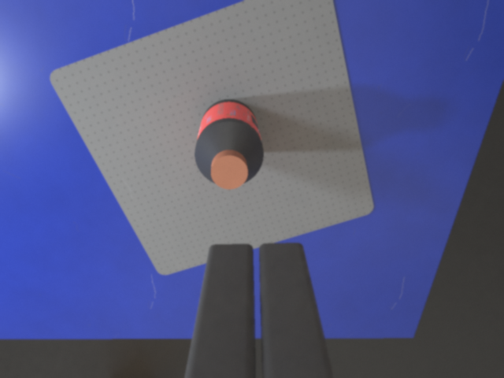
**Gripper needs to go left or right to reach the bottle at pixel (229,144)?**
Left

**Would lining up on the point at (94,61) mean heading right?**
No

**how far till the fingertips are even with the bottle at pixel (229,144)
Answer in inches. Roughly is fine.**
8 in

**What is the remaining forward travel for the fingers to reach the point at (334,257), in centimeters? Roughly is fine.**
34 cm

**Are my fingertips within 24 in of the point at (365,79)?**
Yes

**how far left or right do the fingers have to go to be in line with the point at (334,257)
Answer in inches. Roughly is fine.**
Right 4 in

